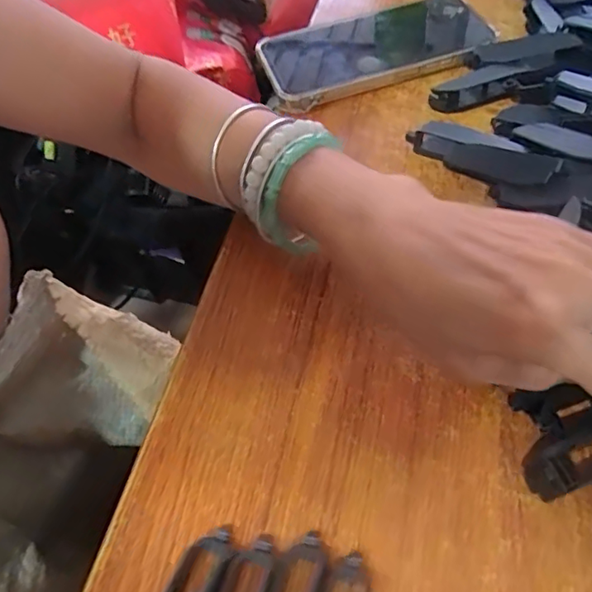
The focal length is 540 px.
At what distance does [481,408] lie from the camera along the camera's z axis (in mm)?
246

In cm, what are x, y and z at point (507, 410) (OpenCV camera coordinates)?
(9.7, 5.2, 24.4)

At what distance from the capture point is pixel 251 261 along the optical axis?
0.990 ft

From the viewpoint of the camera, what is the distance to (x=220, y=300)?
0.960 feet

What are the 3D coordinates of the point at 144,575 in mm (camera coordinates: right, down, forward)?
(-60, 111, 224)

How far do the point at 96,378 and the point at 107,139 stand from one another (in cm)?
20.9

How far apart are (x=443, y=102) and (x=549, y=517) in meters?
0.255

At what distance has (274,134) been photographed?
255 mm

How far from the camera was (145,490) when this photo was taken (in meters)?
0.244

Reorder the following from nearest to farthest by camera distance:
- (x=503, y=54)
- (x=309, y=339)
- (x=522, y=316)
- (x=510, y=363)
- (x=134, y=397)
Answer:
(x=522, y=316)
(x=510, y=363)
(x=309, y=339)
(x=134, y=397)
(x=503, y=54)

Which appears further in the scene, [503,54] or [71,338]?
[71,338]

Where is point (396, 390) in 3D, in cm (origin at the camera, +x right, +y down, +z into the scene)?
(4.8, 4.5, 25.6)

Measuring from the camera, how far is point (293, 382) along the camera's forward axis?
0.264 meters

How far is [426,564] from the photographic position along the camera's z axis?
0.216m

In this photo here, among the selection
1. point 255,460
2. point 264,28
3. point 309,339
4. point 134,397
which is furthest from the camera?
point 264,28

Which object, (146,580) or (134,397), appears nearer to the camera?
(146,580)

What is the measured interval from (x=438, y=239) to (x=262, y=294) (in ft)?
0.385

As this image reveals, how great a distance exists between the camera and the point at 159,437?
257 millimetres

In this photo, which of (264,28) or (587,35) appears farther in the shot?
(264,28)

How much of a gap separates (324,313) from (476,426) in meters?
0.092

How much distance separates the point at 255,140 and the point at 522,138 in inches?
6.42

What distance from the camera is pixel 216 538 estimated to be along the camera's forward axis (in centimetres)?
22.5

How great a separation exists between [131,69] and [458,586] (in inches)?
11.48
